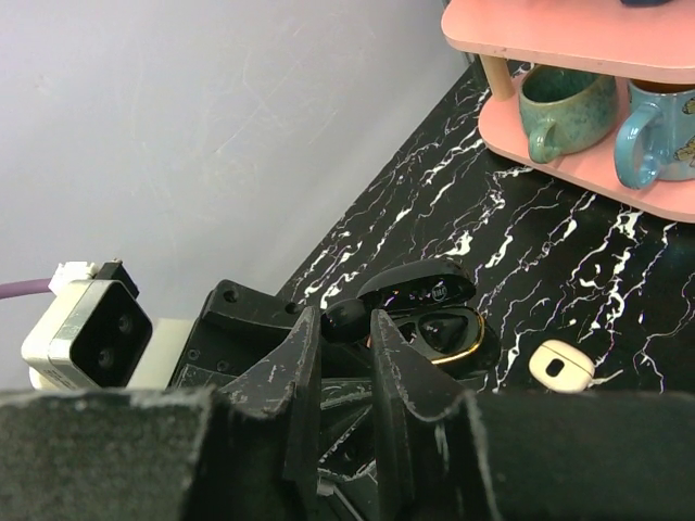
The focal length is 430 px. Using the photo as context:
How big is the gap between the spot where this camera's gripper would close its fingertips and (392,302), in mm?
31

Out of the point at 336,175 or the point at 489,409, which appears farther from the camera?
the point at 336,175

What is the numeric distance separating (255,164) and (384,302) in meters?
0.53

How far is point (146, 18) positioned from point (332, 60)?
271mm

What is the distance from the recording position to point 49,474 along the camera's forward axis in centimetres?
3.0

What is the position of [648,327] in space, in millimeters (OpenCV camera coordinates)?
(281, 59, 398)

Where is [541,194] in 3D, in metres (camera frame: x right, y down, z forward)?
(0.244, -0.090, 0.544)

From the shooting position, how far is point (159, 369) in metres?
0.20

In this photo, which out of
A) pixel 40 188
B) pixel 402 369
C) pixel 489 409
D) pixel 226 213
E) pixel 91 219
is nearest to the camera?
pixel 489 409

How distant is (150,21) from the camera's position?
50.7cm

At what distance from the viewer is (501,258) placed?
522mm

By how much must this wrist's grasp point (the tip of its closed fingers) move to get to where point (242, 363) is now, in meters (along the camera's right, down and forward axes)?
(-0.052, 0.029, 0.061)

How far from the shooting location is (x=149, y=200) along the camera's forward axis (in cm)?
58.2

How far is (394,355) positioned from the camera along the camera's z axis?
99 millimetres

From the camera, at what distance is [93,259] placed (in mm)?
570

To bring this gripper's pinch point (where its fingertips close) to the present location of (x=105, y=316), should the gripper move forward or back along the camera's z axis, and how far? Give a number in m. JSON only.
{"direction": "forward", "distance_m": 0.030}

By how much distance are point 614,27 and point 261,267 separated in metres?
0.56

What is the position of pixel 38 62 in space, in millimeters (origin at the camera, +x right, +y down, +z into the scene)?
(-345, -223, 463)

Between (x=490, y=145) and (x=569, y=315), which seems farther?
(x=490, y=145)

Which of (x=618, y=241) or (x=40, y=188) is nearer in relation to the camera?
(x=618, y=241)

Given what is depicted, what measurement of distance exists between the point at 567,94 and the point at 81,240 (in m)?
0.64

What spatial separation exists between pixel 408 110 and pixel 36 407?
808mm

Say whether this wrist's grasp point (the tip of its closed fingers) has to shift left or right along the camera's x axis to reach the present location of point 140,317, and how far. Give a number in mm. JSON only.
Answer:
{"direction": "left", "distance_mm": 99}

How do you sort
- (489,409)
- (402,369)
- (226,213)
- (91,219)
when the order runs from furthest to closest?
(226,213) → (91,219) → (402,369) → (489,409)

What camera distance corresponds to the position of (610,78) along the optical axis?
0.45 meters

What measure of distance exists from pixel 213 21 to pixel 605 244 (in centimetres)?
55.1

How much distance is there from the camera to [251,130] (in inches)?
24.77
